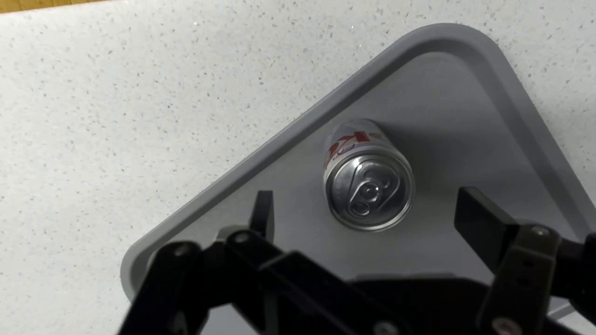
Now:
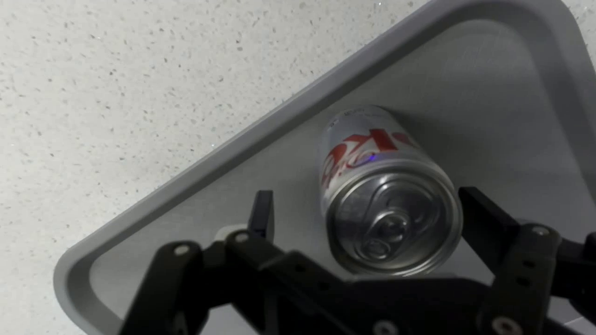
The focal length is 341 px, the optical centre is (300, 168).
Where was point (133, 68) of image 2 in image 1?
[185, 102]
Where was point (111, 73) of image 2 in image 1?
[168, 106]
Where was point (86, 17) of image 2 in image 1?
[152, 68]
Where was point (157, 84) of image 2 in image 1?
[202, 112]
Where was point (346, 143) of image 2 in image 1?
[339, 142]
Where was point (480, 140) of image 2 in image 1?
[447, 141]
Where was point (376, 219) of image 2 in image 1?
[358, 187]
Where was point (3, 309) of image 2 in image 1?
[76, 300]
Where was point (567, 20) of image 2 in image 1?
[497, 49]
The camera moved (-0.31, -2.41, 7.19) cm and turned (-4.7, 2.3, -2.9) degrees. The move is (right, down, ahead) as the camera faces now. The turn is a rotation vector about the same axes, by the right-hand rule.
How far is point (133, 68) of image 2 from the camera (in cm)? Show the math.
In image 1: (185, 102)
Lens distortion: small
Corrected for the turn = (185, 102) rotated by (4.7, -2.3, 2.9) degrees = (171, 65)
Shift in x = 171 - 133 = 38 px
Pixels from centre = 171 - 300 = -129 px
Depth = (focal length * move right - pixels from centre * move ahead) / shift = (341 * (-0.31) - (-129) * 7.19) / 38 = (-105.71 - (-927.51)) / 38 = 821.8 / 38 = 21.6 cm
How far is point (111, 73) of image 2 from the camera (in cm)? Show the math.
In image 1: (168, 106)
Lens distortion: small
Corrected for the turn = (168, 106) rotated by (4.7, -2.3, 2.9) degrees = (153, 68)
Shift in x = 153 - 111 = 42 px
Pixels from centre = 153 - 300 = -147 px
Depth = (focal length * move right - pixels from centre * move ahead) / shift = (341 * (-0.31) - (-147) * 7.19) / 42 = (-105.71 - (-1056.93)) / 42 = 951.22 / 42 = 22.6 cm
